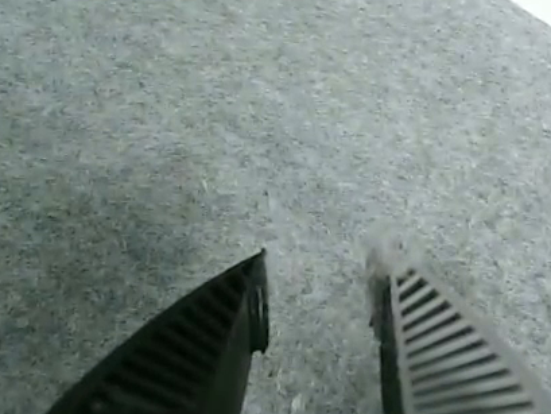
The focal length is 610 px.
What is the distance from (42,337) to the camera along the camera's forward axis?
0.246 m

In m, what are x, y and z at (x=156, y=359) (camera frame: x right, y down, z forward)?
(-0.019, 0.024, 0.098)

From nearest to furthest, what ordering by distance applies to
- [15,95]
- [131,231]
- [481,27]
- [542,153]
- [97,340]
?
1. [97,340]
2. [131,231]
3. [15,95]
4. [542,153]
5. [481,27]

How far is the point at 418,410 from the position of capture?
0.086 metres

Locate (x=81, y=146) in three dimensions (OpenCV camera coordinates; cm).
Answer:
(-9.5, -3.0, 30.3)

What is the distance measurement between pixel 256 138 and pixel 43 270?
0.126 metres

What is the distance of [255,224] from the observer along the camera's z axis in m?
0.294

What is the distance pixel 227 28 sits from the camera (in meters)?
0.376

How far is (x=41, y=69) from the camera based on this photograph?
32.7 cm

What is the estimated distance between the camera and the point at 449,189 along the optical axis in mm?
332

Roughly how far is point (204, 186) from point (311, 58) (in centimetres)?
12.5

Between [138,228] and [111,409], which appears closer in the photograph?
[111,409]

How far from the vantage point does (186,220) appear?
28.9 centimetres

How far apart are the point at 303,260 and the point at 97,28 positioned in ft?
0.608

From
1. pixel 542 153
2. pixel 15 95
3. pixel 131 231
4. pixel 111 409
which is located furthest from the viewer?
pixel 542 153

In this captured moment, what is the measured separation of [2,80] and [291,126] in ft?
0.498

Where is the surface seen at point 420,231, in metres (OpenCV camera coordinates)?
(0.075, 0.013, 0.311)

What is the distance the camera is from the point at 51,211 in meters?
0.279

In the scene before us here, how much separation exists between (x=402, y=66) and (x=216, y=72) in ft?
0.405

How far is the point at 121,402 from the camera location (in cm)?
8.9

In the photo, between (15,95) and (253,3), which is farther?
(253,3)

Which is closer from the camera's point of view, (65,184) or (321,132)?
(65,184)

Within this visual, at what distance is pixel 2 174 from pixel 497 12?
0.362 metres
